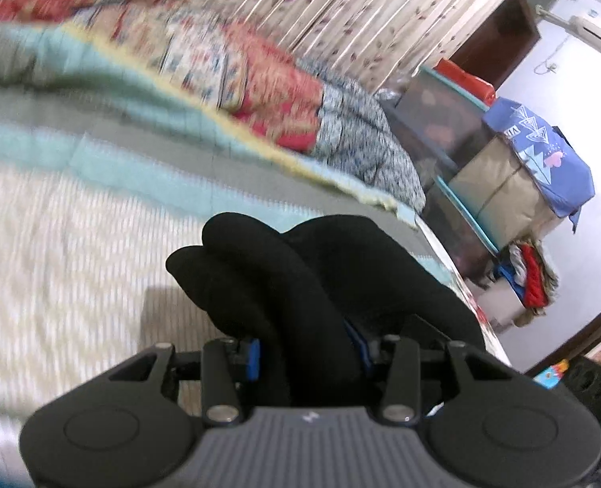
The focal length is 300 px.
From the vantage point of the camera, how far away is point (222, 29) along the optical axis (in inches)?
24.68

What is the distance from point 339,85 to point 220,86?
43.7 cm

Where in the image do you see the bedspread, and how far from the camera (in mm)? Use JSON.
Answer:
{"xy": [64, 237], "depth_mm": 232}

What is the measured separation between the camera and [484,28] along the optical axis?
1324 mm

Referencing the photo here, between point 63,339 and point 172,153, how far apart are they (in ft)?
1.124

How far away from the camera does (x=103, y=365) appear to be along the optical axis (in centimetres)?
18.7

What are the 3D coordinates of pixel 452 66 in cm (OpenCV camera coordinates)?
(74.3, -89.3, 113.7)

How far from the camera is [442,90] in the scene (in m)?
1.128

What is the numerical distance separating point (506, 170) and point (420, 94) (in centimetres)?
65.6

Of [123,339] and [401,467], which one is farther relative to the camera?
[123,339]

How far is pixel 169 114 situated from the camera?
44.6 centimetres

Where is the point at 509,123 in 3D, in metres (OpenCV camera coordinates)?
(0.726, -0.434, 0.786)

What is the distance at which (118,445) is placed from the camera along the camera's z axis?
41mm

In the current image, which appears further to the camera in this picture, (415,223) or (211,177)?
(415,223)

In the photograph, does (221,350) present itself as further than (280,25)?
No

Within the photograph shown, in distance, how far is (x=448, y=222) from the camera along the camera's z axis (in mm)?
968

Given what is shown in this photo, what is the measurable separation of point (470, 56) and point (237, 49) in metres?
1.714

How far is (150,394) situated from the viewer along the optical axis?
0.197 ft
